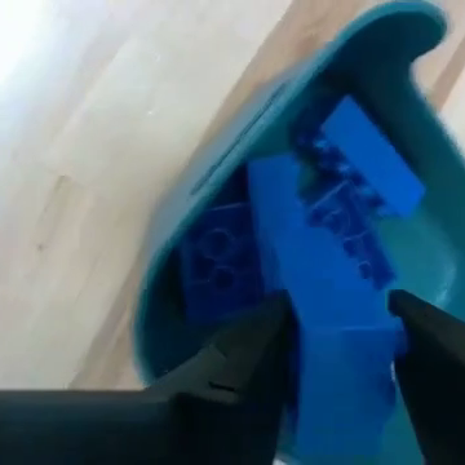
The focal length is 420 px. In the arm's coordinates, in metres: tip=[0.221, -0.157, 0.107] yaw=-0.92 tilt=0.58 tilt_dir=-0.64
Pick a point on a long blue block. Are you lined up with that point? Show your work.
Long blue block: pixel (330, 297)
Spot straight below the gripper: (234, 258)
Error right in the image ≈ -0.011 m, after correcting for the viewing angle (in raw pixels, the point is right of the landing spot)
Error up in the image ≈ 0.009 m, after correcting for the viewing angle (in raw pixels, the point is below the landing spot)
Image right, in the arm's axes = (cos(yaw), sin(yaw)) = (cos(-0.92), sin(-0.92)) = (0.606, -0.796)
Image up, in the arm's axes = (-sin(yaw), cos(yaw)) = (0.796, 0.606)
Move = error right × image right + error up × image up = -0.011 × (0.606, -0.796) + 0.009 × (0.796, 0.606) = (0.000, 0.014) m
Target = tip + move = (0.221, -0.157) + (0.000, 0.014) = (0.221, -0.143) m
Distance to move = √(0.000² + 0.014²) = 0.014 m
Lined up (within 0.02 m)? 0.014 < 0.02, so yes
